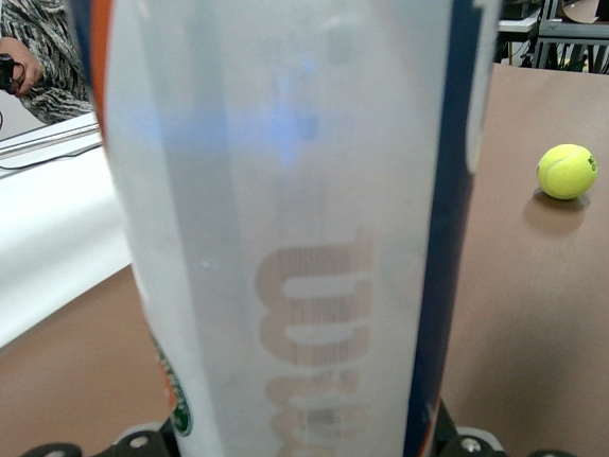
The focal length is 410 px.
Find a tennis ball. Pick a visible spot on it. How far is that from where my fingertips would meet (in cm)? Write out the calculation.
Where the fingertips would meet: at (317, 414), depth: about 16.4 cm
Tennis ball: at (567, 170), depth: about 48.8 cm
Forward = object depth - fingertip depth = 48.8 - 16.4 = 32.4 cm
Right of the fingertips: about 27.8 cm
Down from the fingertips: about -16.9 cm
Distance = sqrt(forward^2 + right^2 + down^2) = sqrt(32.4^2 + 27.8^2 + (-16.9)^2) = 45.9 cm
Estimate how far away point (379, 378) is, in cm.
8.7
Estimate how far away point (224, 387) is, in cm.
8.7
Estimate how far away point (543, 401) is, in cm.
30.9
